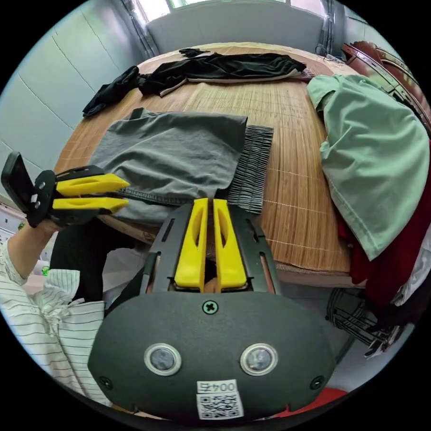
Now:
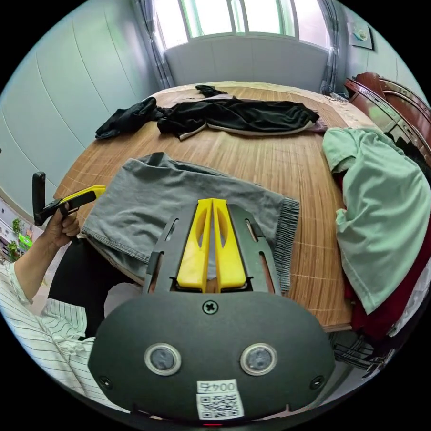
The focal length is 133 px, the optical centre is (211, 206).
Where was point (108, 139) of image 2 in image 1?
[95, 114]
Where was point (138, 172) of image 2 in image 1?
[120, 129]
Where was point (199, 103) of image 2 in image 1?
[179, 61]
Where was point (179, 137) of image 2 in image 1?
[160, 94]
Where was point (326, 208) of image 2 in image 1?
[309, 140]
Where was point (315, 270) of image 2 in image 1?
[298, 199]
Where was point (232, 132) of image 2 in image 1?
[211, 82]
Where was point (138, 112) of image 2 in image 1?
[120, 81]
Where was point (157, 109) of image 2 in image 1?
[140, 76]
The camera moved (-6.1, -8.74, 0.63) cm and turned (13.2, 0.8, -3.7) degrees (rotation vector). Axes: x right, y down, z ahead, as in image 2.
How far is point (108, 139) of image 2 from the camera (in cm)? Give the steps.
Same point in image 1: (95, 114)
Lens distortion: too large to triangulate
Estimated depth: about 72.1 cm
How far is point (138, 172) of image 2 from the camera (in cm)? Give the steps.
Same point in image 1: (120, 129)
Lens distortion: too large to triangulate
Estimated depth: about 39.9 cm
